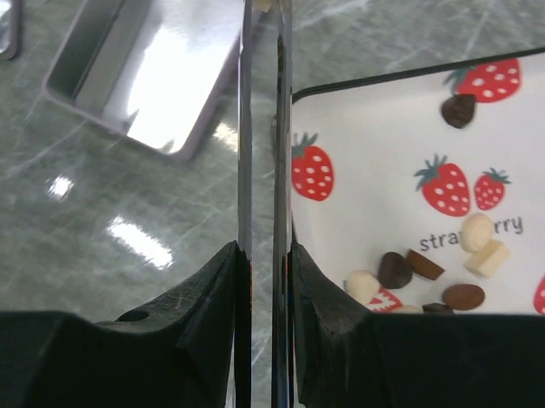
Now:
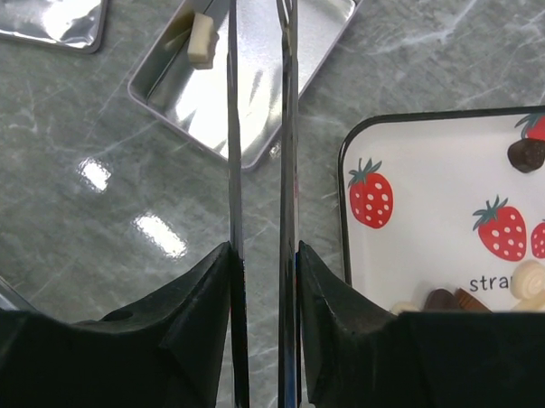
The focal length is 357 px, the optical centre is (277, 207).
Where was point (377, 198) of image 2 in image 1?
[317, 170]
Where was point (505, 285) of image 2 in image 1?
[455, 241]
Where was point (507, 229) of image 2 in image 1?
[450, 186]
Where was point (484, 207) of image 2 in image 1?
[425, 166]
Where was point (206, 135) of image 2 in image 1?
[138, 129]
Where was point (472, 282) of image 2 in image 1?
[422, 241]
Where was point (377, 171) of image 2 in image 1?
[313, 143]
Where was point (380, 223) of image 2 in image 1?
[324, 195]
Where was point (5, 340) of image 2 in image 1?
on the gripper
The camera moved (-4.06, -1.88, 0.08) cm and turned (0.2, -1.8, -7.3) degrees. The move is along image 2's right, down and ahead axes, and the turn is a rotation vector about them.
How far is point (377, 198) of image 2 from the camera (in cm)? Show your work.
Match in image 1: (317, 170)
Lens distortion: small
Corrected for the turn = (317, 170) rotated by (-0.2, 1.8, 7.3) degrees = (333, 177)
Disparity in x = 333 - 377 = -44 px
Pixels from centre = 333 - 277 = 56 px
Depth = (focal length * move right - pixels from centre * move ahead) / disparity = (357 * (-4.06) - 56 * 0.08) / (-44) = (-1449.42 - 4.48) / (-44) = -1453.9 / (-44) = 33.0 cm
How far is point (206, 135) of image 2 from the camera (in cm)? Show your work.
Match in image 1: (138, 129)
Lens distortion: small
Corrected for the turn = (138, 129) rotated by (-0.2, 1.8, 7.3) degrees = (162, 115)
Disparity in x = 162 - 206 = -44 px
Pixels from centre = 162 - 277 = -115 px
Depth = (focal length * move right - pixels from centre * move ahead) / disparity = (357 * (-4.06) - (-115) * 0.08) / (-44) = (-1449.42 - (-9.2)) / (-44) = -1440.22 / (-44) = 32.7 cm
